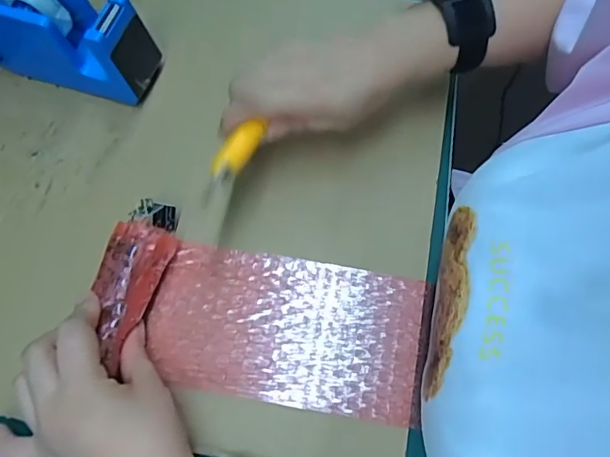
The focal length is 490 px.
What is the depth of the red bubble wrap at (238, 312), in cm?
32.9
